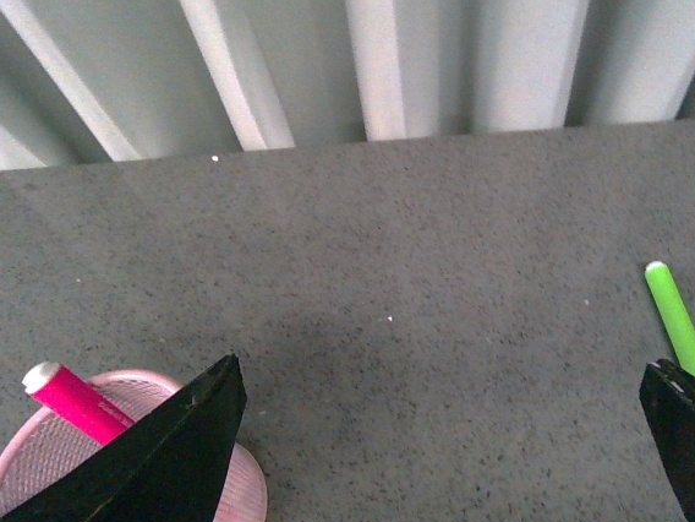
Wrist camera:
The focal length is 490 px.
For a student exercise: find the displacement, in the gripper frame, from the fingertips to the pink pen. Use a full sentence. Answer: From the current fingertip position, the pink pen is reached by moving 14.3 cm to the left, 6.8 cm down and 6.5 cm forward.
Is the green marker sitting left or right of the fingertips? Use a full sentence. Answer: From the hand's current position, the green marker is to the right.
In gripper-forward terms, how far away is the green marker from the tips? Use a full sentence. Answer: Ignoring sideways offset, the green marker is ahead of the fingertips along the approach axis by 15.7 cm.
